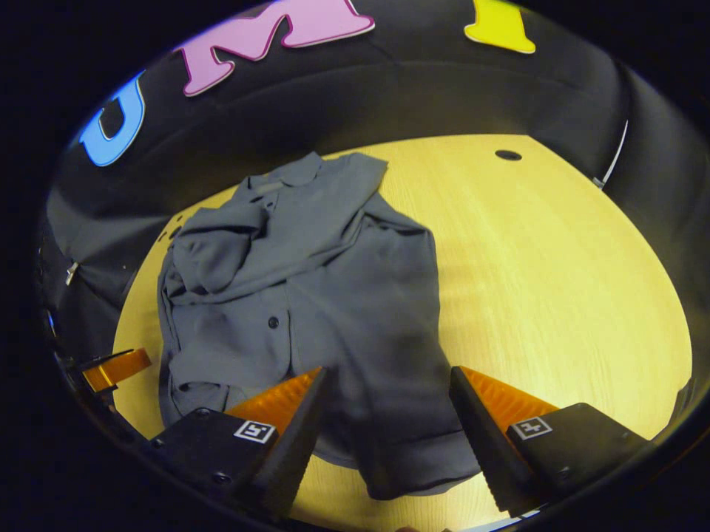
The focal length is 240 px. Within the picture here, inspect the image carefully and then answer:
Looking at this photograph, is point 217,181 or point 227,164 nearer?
point 227,164

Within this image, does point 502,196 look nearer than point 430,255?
No

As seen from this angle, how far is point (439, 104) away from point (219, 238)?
0.504m

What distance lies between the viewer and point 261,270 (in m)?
0.280

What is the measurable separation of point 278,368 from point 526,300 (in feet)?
0.828

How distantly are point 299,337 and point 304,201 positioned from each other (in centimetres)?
27.9

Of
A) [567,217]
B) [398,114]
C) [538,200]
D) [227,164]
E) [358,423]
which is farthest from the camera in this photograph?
[227,164]

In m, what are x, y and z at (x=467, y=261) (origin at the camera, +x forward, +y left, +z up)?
(0.238, -0.122, 0.006)

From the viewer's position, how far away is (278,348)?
216mm

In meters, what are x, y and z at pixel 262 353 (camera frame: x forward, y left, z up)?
(0.210, 0.095, -0.097)

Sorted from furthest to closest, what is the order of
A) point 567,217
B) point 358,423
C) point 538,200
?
1. point 538,200
2. point 567,217
3. point 358,423

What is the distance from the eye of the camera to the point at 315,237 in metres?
0.287

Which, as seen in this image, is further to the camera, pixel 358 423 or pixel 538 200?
pixel 538 200

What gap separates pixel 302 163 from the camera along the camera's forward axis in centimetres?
50.9

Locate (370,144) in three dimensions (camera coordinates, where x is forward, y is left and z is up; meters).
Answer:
(0.504, -0.026, 0.333)

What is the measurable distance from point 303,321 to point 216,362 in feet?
0.355

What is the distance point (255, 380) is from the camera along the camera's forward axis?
0.613ft

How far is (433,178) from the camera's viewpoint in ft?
1.177

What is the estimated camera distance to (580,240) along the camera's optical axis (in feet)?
0.647

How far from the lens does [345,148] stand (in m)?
0.517

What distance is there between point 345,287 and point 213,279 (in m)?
0.167

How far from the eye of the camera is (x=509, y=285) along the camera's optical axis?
202 millimetres

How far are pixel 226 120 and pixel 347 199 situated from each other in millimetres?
376
